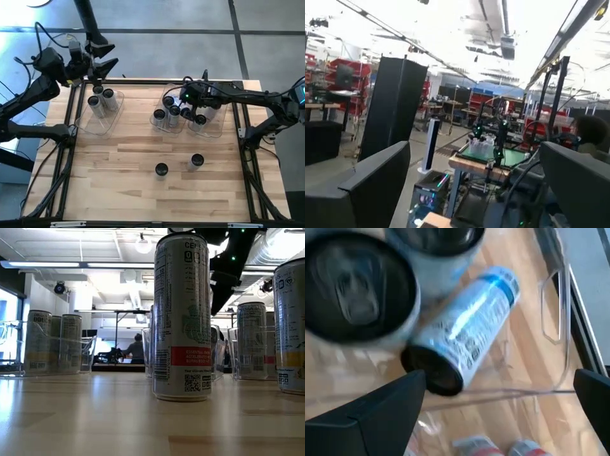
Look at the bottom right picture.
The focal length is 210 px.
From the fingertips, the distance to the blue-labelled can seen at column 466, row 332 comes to 0.061 m.
